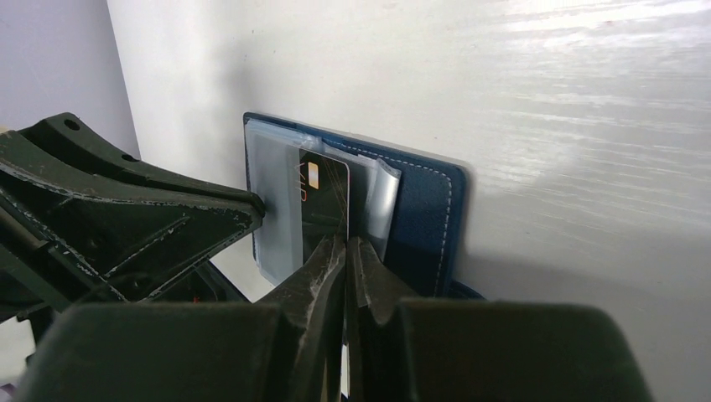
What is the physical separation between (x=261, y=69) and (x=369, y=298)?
168 mm

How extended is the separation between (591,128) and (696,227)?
29mm

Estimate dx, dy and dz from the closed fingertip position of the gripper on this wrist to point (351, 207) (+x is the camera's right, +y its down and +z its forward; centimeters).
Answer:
(0.2, -1.5, 0.3)

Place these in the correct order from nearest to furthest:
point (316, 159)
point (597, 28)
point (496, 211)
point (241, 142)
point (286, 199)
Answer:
1. point (597, 28)
2. point (496, 211)
3. point (316, 159)
4. point (286, 199)
5. point (241, 142)

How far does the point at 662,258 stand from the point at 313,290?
0.079 m

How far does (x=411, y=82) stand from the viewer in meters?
0.124

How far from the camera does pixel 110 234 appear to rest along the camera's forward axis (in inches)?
7.23

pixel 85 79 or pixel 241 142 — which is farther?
pixel 85 79

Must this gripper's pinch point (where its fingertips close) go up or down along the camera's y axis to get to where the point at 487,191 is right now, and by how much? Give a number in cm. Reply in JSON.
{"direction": "up", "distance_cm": 2.1}

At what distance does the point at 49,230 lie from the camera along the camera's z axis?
0.550 ft

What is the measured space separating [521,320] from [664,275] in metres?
0.072

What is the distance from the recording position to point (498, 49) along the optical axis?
9.8 cm

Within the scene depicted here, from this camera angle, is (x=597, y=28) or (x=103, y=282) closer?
(x=597, y=28)

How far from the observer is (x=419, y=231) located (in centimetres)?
13.1

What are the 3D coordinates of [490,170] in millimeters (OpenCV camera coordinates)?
(41, -9, 108)

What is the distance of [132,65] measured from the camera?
48.3 cm

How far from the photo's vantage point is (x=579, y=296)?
96 mm

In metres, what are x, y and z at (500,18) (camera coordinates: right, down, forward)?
(0.040, -0.049, 0.096)

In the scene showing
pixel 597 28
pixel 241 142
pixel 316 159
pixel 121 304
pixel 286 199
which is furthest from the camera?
pixel 241 142

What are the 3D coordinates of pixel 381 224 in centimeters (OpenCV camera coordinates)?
(1.1, 1.0, 14.1)

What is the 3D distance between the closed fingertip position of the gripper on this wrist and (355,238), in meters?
0.005

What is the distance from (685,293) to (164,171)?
0.222 meters

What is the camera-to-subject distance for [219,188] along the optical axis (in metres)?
0.205

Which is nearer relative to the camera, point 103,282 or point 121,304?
point 121,304

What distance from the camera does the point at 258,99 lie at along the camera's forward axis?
0.709 feet

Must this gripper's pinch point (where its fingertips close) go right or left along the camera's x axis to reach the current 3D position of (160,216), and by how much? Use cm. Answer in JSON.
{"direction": "left", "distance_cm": 9.6}

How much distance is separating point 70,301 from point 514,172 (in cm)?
20.6
